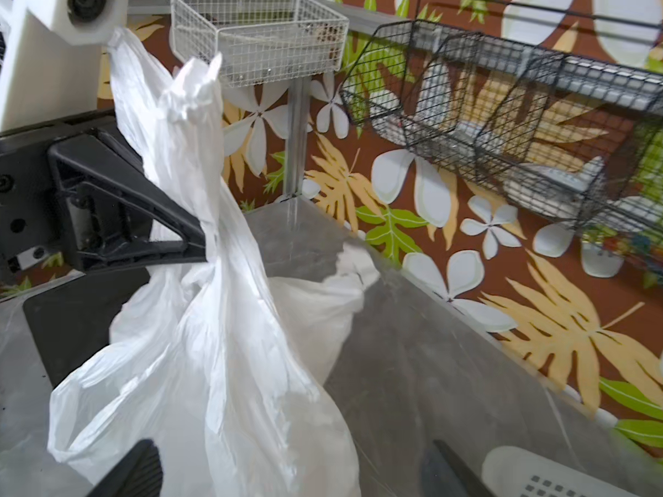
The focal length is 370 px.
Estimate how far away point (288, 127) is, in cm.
90.4
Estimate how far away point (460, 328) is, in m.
0.643
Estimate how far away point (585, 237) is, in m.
0.372
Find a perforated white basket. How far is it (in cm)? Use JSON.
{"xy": [263, 22], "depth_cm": 70.6}
